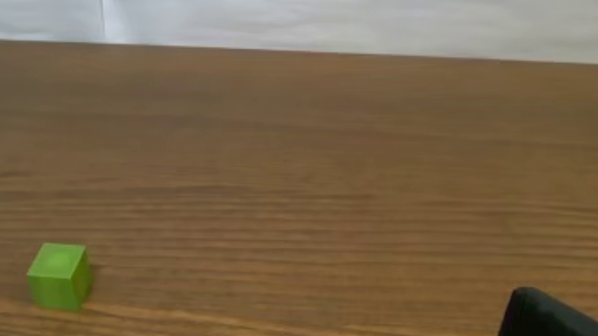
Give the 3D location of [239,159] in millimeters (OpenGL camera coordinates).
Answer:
(-50, 7, -450)

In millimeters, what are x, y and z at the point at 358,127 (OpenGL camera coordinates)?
(52, 37, -502)

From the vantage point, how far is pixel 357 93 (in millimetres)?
556

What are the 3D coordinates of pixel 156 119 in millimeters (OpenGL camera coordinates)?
(-131, 45, -494)

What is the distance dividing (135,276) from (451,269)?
19.7cm

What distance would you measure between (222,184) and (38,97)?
237 millimetres

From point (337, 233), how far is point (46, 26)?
0.460 m

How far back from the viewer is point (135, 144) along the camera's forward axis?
0.458 metres

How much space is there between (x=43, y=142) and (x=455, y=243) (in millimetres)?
336

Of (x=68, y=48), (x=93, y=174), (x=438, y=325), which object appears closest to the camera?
(x=438, y=325)

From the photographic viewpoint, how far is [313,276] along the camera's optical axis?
0.348 meters

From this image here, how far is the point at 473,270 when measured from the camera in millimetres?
363

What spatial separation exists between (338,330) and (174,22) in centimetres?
43.2

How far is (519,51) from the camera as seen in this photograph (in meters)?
0.644

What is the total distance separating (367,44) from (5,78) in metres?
0.398

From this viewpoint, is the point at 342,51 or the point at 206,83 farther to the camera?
the point at 342,51

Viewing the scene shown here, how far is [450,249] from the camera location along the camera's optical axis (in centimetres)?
37.7

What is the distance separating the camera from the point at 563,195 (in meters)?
0.436

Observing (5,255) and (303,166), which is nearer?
(5,255)

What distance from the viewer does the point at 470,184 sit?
43.9 cm

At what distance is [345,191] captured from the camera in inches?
16.61

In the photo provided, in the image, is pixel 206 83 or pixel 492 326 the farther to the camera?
pixel 206 83

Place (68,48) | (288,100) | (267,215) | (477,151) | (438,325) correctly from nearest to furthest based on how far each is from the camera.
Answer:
(438,325) → (267,215) → (477,151) → (288,100) → (68,48)
